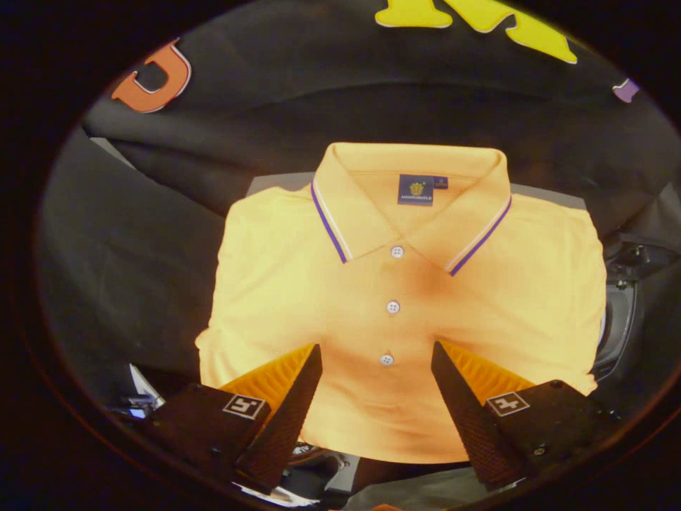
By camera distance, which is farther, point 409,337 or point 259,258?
point 259,258

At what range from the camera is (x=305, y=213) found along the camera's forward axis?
18.8 cm

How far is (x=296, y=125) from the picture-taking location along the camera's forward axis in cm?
46.6

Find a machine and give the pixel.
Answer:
[620,326]

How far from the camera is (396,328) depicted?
139 millimetres

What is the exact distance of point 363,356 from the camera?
0.460ft

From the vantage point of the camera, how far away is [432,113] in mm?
370

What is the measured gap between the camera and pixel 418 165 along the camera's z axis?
15.6cm

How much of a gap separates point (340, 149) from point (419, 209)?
9.0cm

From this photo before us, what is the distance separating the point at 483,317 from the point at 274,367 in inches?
5.30

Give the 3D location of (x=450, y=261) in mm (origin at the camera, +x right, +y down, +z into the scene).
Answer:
(72, 4, 137)

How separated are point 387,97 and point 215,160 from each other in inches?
21.43

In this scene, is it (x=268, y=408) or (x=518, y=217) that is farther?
(x=518, y=217)

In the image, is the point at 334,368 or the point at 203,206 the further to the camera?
the point at 203,206

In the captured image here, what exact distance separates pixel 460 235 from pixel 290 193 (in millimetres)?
151

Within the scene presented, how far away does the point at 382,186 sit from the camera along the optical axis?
16.5 cm

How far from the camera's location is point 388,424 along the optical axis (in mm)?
119

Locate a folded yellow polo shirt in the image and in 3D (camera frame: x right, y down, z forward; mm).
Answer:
(400, 305), at (38, 37, 142)

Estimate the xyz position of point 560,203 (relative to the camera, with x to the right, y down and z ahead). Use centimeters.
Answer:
(19.6, -5.8, 12.9)
